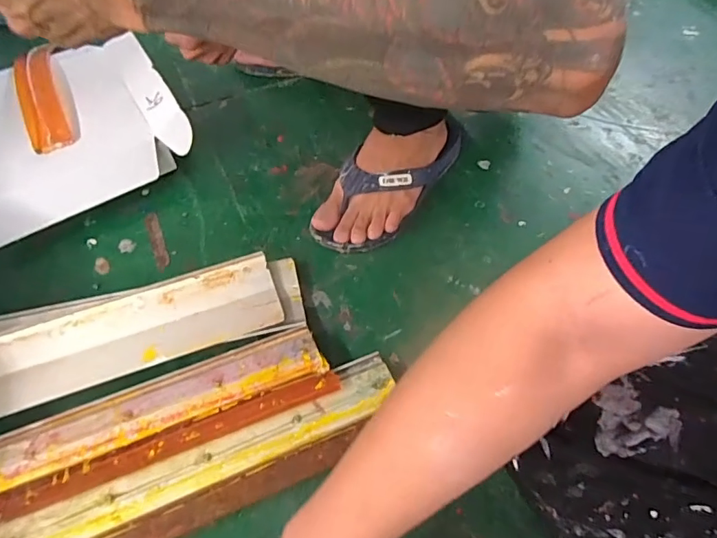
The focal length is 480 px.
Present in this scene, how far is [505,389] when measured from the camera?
27.5 centimetres

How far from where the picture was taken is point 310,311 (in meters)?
0.582

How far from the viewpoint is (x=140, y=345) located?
1.754ft

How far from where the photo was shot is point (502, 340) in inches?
10.85

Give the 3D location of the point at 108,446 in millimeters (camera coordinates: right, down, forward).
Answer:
(-245, 174, 468)

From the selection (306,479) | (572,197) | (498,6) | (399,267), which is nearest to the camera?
(498,6)

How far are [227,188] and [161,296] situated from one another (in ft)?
0.674

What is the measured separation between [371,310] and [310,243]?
0.127 m

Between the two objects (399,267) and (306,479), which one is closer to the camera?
(306,479)

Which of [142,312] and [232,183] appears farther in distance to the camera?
[232,183]

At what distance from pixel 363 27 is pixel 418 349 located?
0.371m

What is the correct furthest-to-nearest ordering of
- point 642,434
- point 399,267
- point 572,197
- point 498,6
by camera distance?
point 572,197 → point 399,267 → point 642,434 → point 498,6

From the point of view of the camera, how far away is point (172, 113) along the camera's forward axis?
2.189 ft

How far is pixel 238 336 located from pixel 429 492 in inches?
12.43

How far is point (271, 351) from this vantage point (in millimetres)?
522

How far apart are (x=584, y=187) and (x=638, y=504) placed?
0.481 meters

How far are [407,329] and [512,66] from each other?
0.346 metres

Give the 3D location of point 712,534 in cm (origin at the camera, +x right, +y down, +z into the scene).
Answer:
(23.5, 17.6, 31.1)

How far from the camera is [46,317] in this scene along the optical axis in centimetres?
55.0

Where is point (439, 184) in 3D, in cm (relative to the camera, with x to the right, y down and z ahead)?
(11.7, -12.0, 69.2)

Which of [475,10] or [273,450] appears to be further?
[273,450]

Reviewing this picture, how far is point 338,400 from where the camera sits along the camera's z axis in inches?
19.43

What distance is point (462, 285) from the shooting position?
60.0 cm
